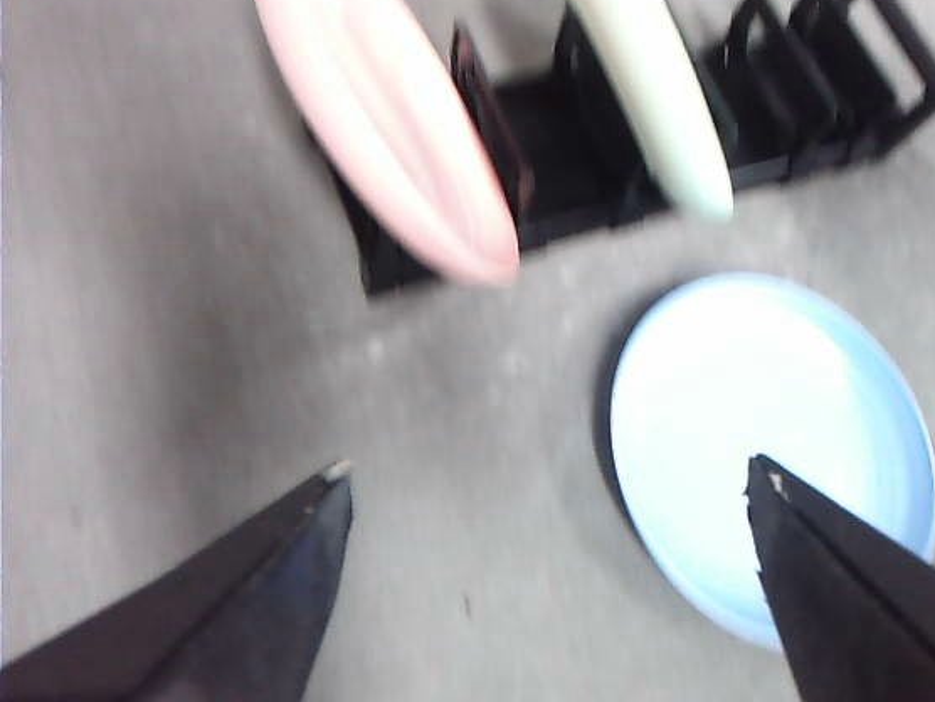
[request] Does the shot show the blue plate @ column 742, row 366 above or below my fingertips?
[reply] above
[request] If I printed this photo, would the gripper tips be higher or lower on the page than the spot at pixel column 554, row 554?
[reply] higher
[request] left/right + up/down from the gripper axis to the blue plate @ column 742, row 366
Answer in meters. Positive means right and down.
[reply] 0.116, 0.131
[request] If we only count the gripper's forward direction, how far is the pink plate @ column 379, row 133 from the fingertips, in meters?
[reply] 0.193
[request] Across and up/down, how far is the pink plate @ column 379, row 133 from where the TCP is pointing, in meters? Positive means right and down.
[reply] -0.067, -0.028
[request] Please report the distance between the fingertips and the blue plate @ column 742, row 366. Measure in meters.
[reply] 0.364
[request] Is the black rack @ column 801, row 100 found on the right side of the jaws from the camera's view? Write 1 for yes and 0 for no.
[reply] 1
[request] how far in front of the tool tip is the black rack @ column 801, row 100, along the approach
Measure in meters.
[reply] 0.417
